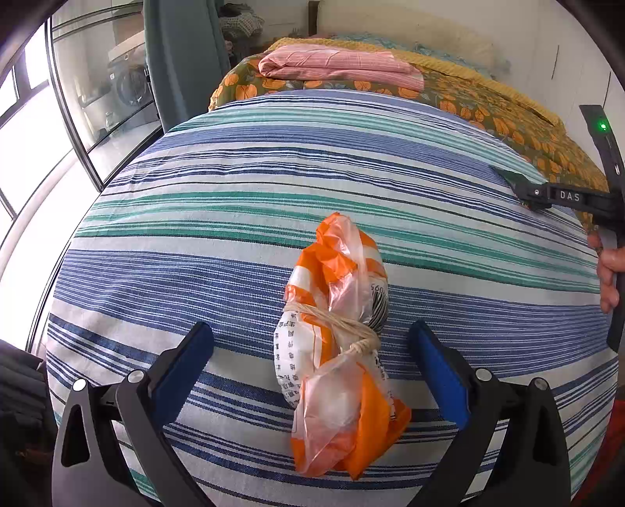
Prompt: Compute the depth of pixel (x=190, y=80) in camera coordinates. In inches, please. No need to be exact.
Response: 42

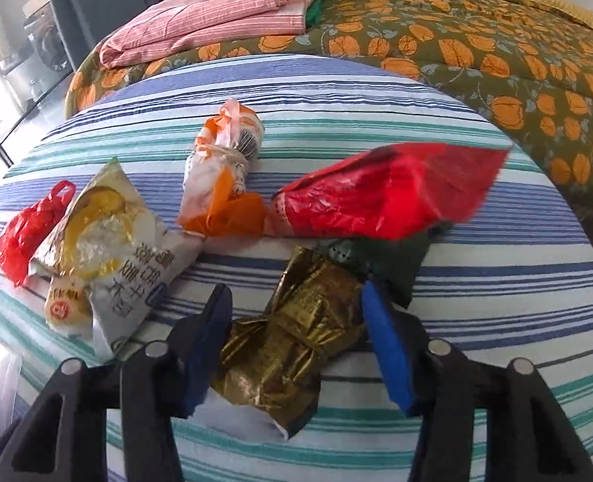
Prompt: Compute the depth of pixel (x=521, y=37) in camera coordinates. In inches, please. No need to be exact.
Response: 12

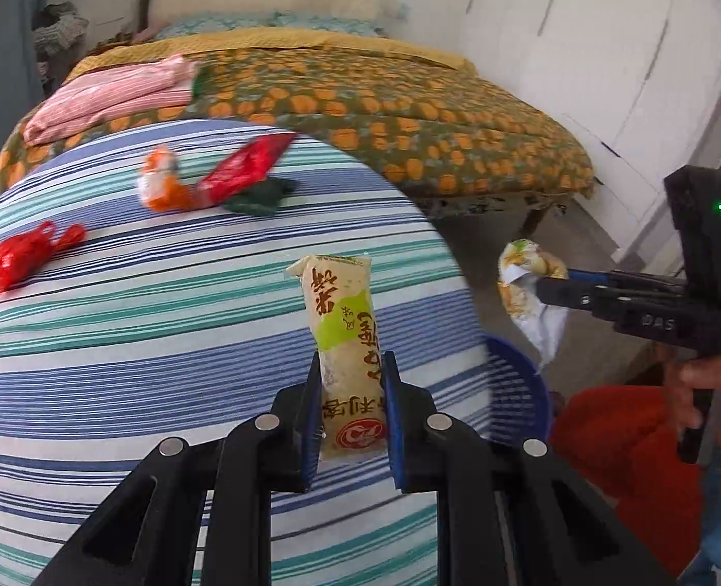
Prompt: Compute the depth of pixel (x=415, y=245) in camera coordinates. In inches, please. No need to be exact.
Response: 12

